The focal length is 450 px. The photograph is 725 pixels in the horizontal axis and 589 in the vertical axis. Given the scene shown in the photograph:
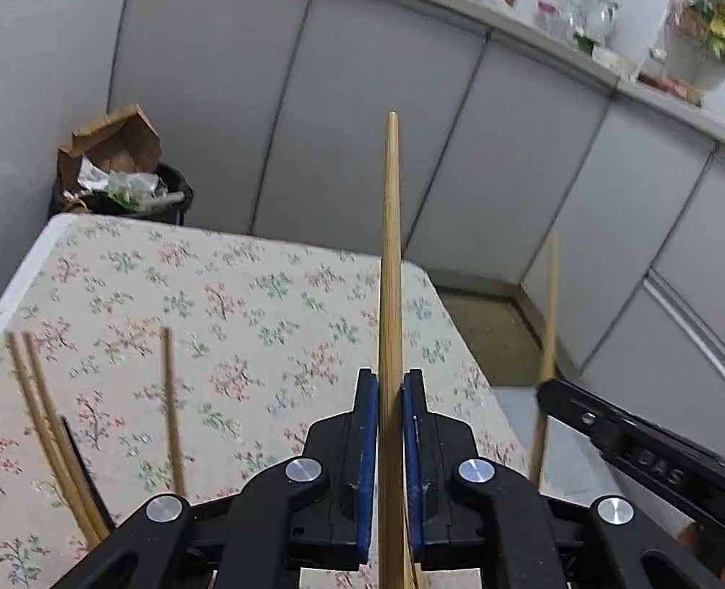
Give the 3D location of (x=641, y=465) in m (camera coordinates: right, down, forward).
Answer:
(0.101, 0.065, 0.132)

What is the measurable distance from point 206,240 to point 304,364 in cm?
24.6

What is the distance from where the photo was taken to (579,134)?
3.407 ft

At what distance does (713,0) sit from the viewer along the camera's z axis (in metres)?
0.960

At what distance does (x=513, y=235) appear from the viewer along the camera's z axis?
1.212 meters

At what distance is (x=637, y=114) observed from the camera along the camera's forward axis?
894 millimetres

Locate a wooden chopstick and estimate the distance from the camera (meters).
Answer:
(391, 265), 0.145 meters

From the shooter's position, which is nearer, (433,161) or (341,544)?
(341,544)

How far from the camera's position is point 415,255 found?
1205 millimetres

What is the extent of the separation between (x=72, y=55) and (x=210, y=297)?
0.534 meters

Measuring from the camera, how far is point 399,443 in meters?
0.118

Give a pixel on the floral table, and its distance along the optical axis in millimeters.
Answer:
(249, 323), 508 millimeters

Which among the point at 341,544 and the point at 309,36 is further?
the point at 309,36

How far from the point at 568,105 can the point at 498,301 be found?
2.102ft

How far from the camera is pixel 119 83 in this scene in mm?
804

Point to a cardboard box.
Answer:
(118, 171)

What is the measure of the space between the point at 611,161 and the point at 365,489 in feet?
3.829

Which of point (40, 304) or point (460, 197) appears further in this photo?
point (460, 197)

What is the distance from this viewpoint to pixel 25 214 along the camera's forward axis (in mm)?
577

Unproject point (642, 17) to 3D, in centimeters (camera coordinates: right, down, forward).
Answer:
(97.1, -97.2, 111.3)
